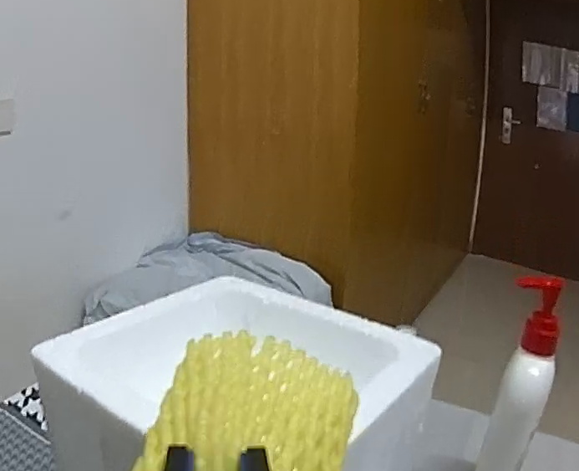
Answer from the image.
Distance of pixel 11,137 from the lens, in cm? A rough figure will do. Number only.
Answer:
110
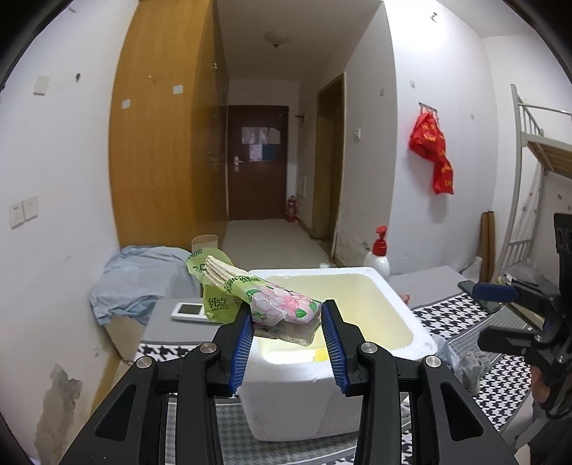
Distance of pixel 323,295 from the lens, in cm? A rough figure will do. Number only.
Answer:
29
